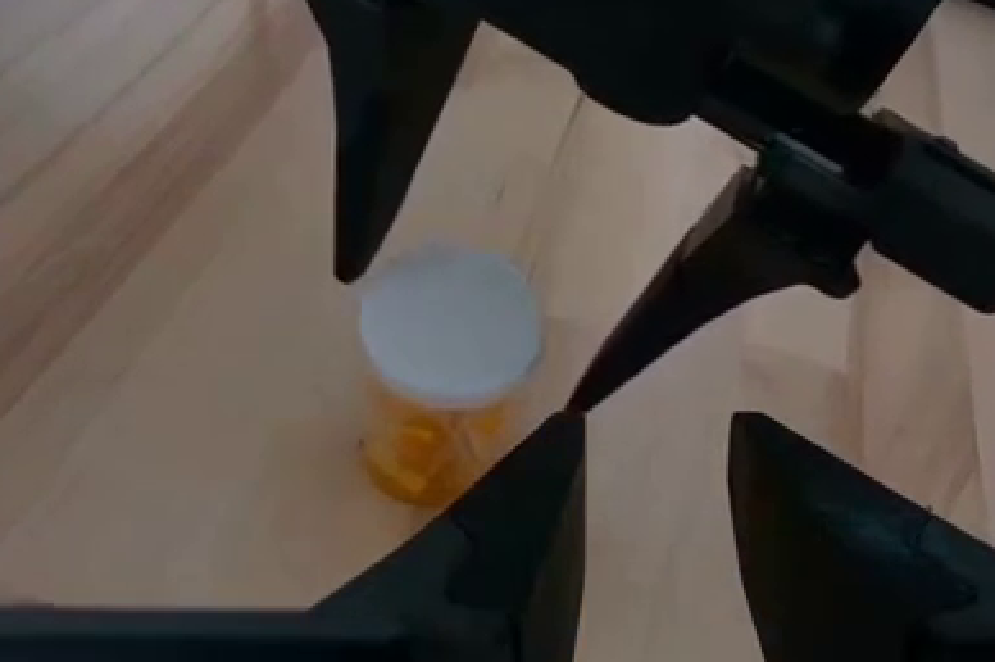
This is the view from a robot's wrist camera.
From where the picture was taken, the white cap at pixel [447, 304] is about twenty centimetres away.
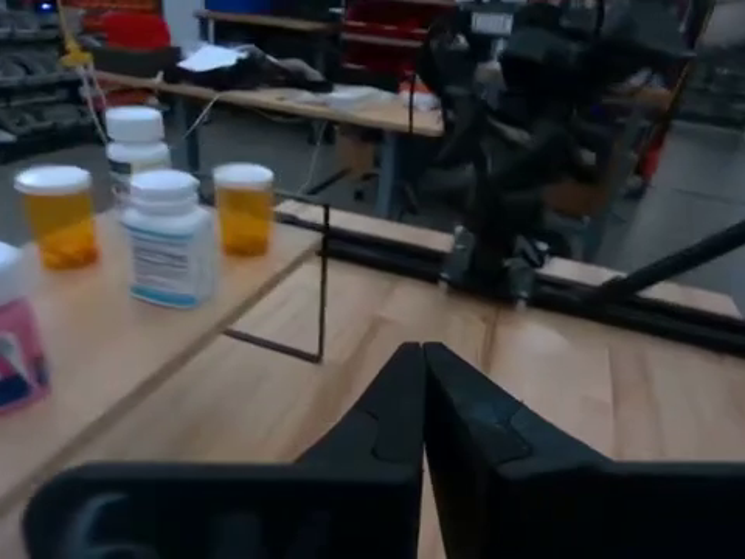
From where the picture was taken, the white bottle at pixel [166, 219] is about thirty-one centimetres away.
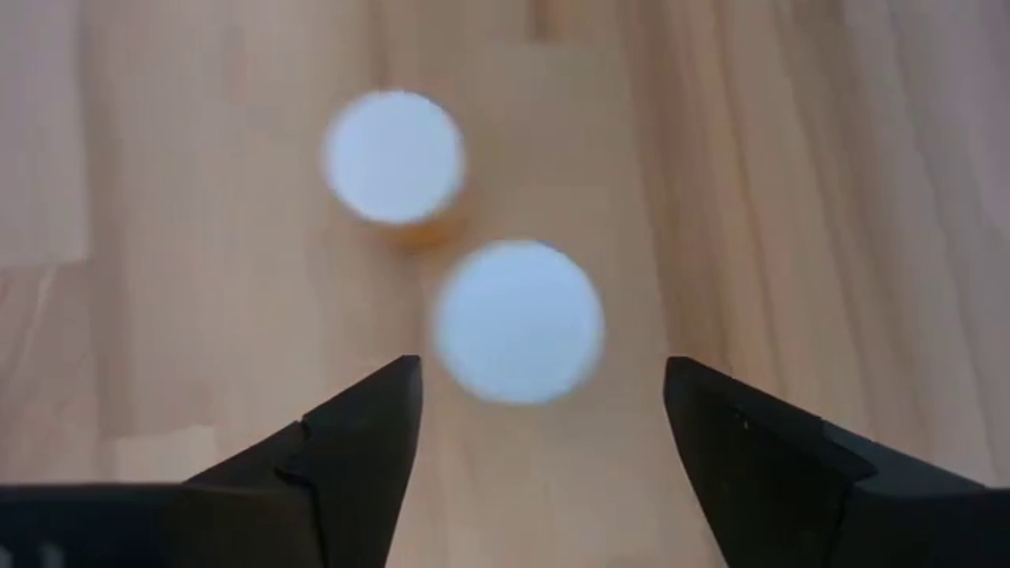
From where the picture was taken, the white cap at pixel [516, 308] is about fourteen centimetres away.
